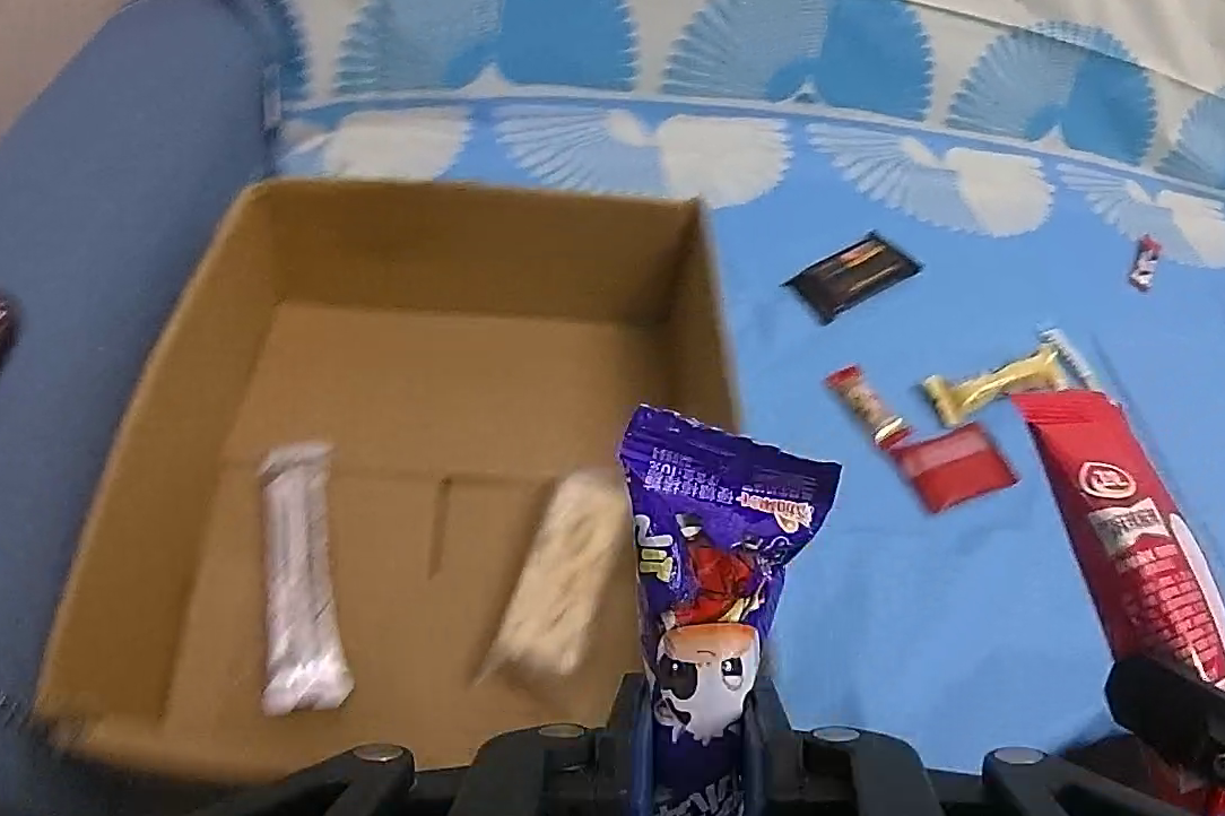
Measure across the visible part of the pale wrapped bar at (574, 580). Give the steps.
Actual size ≈ 4.5 cm
Opposite edges: (524, 560), (608, 595)
Apparent size = √((608 − 524)² + (595 − 560)²) = 91 px
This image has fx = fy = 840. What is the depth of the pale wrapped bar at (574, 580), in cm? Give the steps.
Distance = focal length × actual size / apparent size = 840 × 4.5 / 91 = 41.5 cm
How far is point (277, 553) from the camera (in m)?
0.39
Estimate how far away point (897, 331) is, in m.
0.64
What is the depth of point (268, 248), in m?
0.47
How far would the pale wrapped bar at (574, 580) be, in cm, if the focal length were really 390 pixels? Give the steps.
Distance = focal length × actual size / apparent size = 390 × 4.5 / 91 = 19.3 cm
